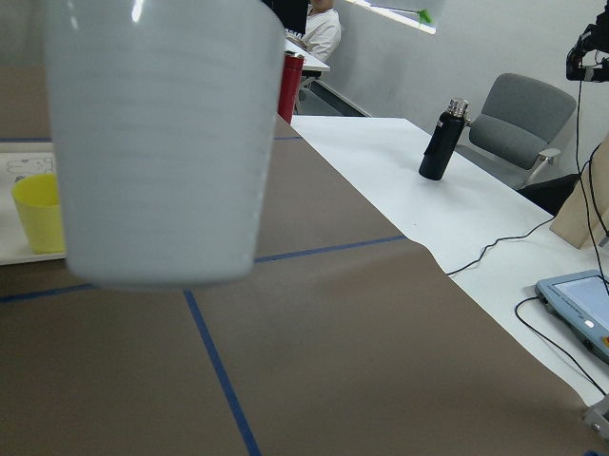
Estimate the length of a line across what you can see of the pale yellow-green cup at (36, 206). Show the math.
Actual span ≈ 9.4 cm
Edge pixels: (32, 176), (43, 252)
Span in pixels = √((43 - 32)² + (252 - 176)²) = 77 px
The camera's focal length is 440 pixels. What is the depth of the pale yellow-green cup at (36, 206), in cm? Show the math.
Depth = focal length × actual span / span in pixels = 440 × 9.4 / 77 = 53.7 cm
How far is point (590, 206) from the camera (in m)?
1.083
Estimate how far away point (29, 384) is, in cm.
41.0
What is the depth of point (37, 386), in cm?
41.0
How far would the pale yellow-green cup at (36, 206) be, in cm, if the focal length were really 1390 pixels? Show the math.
Depth = focal length × actual span / span in pixels = 1390 × 9.4 / 77 = 169.7 cm
